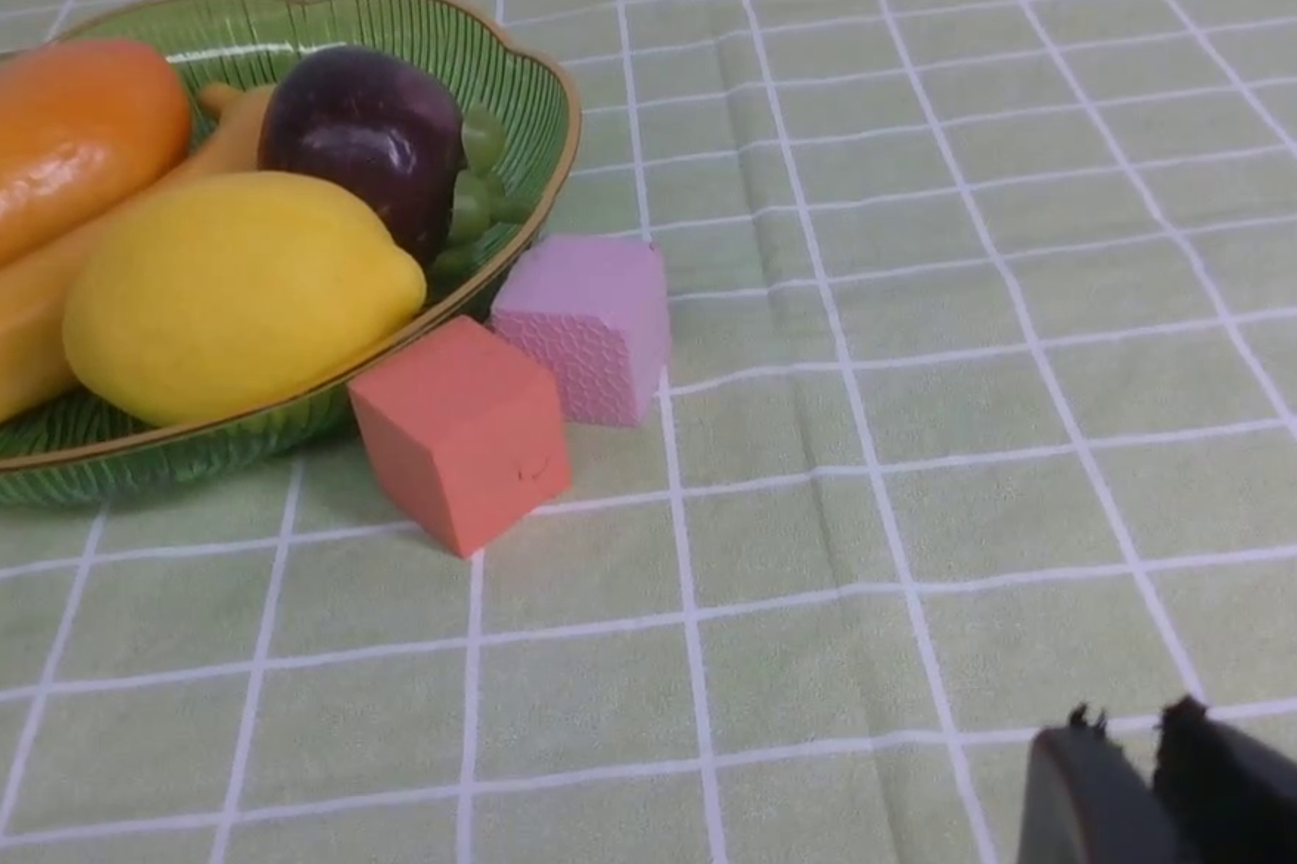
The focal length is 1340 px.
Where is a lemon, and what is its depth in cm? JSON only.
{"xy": [245, 287], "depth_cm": 30.2}
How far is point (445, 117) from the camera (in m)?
0.358
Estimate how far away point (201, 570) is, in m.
0.322
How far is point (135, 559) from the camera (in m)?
0.327
